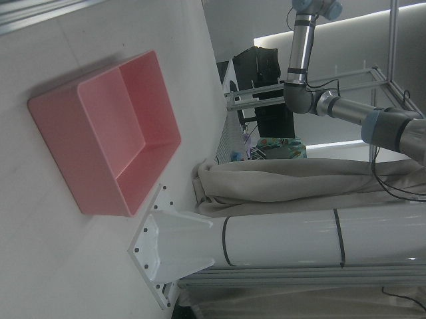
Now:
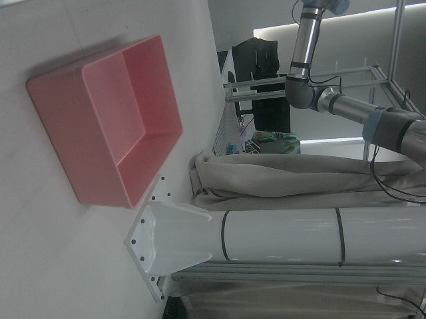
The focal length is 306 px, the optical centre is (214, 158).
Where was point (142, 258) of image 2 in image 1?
[146, 266]
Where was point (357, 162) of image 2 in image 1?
[358, 163]
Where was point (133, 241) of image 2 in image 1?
[136, 249]
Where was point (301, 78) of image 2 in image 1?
[298, 83]
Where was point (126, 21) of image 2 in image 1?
[122, 39]
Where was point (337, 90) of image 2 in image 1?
[336, 93]
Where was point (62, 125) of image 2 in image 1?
[62, 140]
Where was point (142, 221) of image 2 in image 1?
[145, 230]
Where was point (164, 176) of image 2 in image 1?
[166, 185]
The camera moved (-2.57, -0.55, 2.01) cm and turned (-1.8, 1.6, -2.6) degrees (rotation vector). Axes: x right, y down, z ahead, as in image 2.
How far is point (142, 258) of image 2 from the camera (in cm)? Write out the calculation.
In image 1: (146, 266)
Lens distortion: small
Without the rotation = (146, 266) rotated by (1.8, -1.6, 2.6) degrees = (133, 253)
Shift in x = 133 − 142 = -9 px, too small to triangulate
Depth ≈ 71.7 cm
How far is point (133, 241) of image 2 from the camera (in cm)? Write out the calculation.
In image 1: (136, 249)
Lens distortion: small
Without the rotation = (136, 249) rotated by (1.8, -1.6, 2.6) degrees = (124, 235)
Shift in x = 124 − 133 = -9 px, too small to triangulate
Depth ≈ 67.7 cm
